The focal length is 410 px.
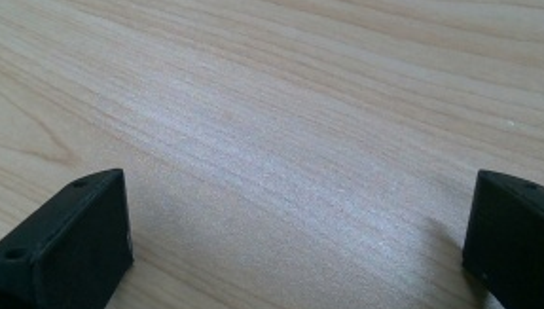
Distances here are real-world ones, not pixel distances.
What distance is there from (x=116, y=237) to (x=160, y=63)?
0.219 feet

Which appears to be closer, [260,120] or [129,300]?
[129,300]

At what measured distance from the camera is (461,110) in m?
0.123

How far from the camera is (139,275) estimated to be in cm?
9.8

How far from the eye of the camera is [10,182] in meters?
0.109

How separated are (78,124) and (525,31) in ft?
0.478

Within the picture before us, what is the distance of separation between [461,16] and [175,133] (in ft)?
0.341

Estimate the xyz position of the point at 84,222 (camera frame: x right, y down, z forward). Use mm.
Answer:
(-33, 12, 70)

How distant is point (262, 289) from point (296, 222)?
19 millimetres

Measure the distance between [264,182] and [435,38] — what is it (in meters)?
0.076

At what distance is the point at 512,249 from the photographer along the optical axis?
7.6 cm

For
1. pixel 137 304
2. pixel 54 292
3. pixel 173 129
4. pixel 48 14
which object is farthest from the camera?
pixel 48 14

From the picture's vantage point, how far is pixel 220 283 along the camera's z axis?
9.8cm

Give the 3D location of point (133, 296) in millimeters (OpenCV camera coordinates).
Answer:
(-33, 34, 96)

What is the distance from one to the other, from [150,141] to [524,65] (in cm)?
11.8

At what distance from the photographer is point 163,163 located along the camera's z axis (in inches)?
4.44

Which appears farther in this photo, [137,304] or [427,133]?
[427,133]

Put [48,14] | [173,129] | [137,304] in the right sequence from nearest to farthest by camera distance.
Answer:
1. [137,304]
2. [173,129]
3. [48,14]

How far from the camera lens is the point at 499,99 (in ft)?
0.413

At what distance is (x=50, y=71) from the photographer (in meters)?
0.127

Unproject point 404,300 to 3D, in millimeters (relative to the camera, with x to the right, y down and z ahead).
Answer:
(31, 35, 97)

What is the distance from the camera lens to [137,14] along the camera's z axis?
0.140 metres
